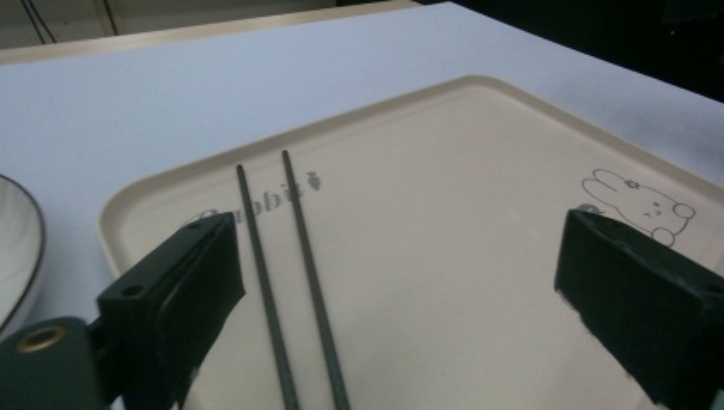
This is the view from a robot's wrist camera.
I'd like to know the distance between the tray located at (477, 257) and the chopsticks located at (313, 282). roughly 98 mm
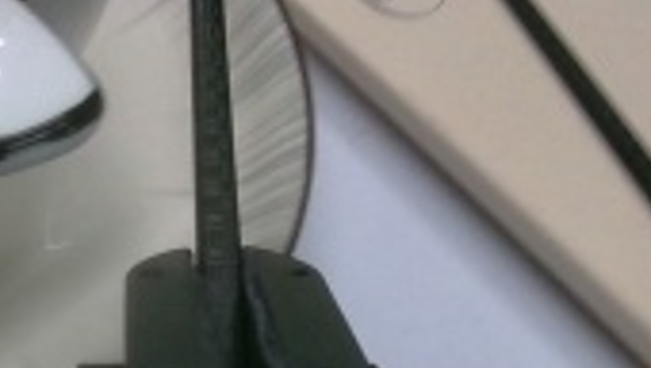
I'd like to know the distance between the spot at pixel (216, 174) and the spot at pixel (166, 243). roughly 44 mm
